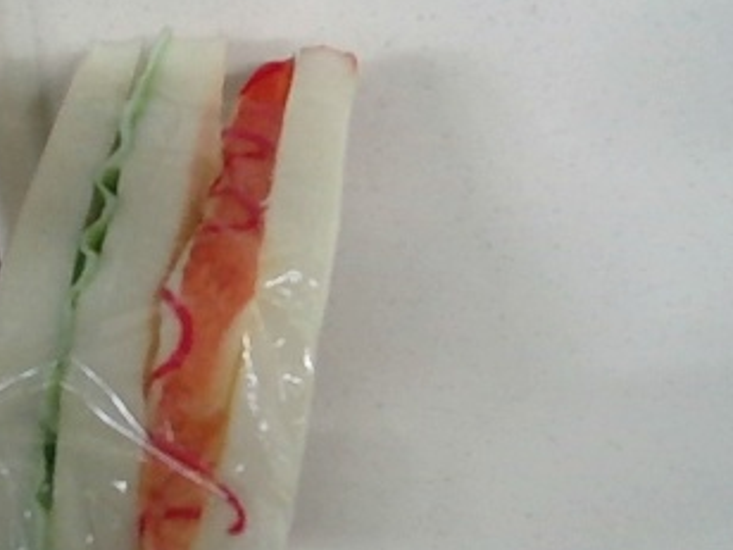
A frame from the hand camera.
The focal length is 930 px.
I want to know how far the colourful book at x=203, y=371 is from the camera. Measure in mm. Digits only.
Not in the image

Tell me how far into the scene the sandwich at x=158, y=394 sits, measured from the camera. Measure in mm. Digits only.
120

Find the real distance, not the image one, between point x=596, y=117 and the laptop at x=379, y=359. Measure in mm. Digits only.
No laptop in view

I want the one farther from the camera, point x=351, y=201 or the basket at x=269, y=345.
Basket not found

